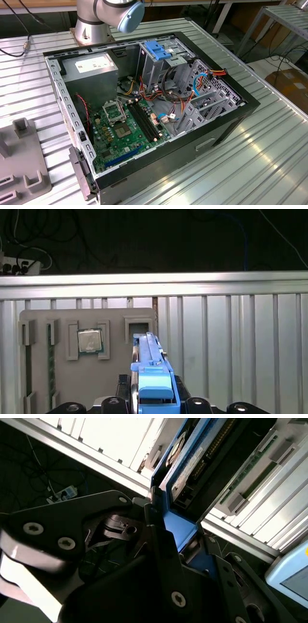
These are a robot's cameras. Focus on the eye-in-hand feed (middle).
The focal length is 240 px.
The chip located at (89,340): how wide?
Options: 0.070 m | 0.149 m | 0.015 m | 0.033 m

0.033 m

From where this photo was taken, how far away is the disk located at (150,353)?
Options: 0.383 m | 0.168 m | 0.254 m

0.168 m

